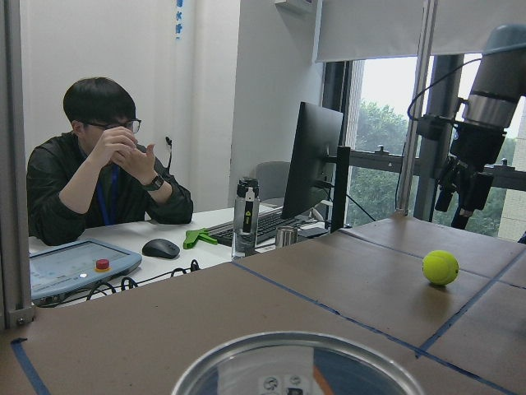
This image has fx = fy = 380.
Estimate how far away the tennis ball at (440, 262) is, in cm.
71.7
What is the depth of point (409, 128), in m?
1.272
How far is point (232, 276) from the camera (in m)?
0.724
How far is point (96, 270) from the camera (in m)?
0.869
